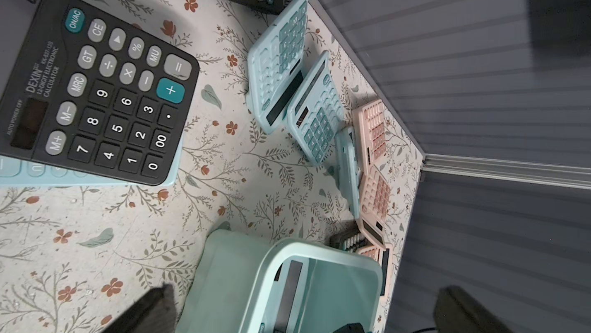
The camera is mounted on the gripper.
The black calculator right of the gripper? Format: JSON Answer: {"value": false}
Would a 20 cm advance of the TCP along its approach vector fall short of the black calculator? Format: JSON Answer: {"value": false}
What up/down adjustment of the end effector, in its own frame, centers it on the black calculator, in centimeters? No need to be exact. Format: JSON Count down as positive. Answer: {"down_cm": -4}
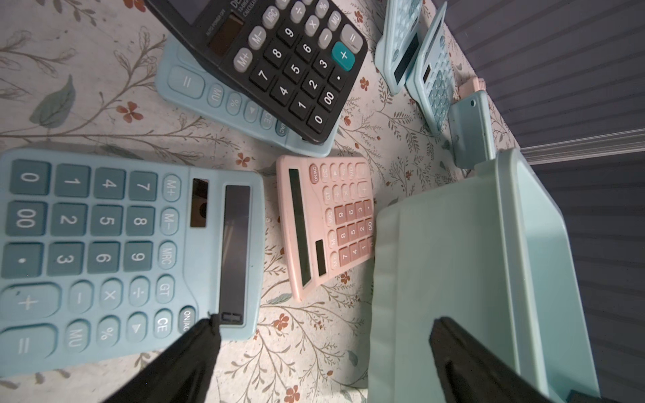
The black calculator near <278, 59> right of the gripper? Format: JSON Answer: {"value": false}
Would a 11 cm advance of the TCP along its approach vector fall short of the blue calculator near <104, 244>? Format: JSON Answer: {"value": false}
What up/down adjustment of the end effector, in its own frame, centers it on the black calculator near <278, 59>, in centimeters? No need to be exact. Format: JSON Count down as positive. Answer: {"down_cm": -10}
